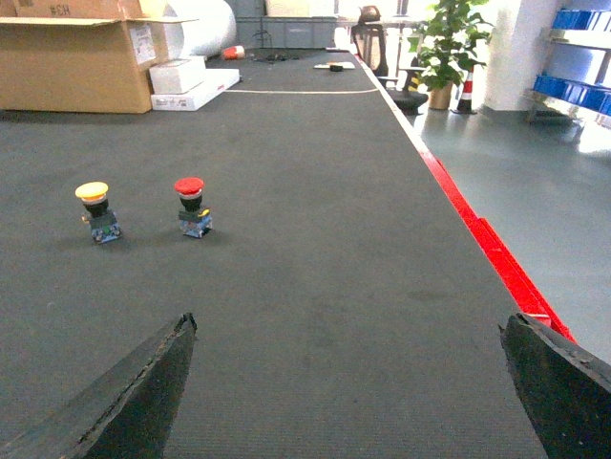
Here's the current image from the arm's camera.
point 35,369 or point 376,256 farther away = point 376,256
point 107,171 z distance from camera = 30.3 inches
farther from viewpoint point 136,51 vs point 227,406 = point 136,51
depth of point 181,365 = 3.6 inches
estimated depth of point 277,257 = 20.1 inches
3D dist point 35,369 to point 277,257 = 11.0 inches
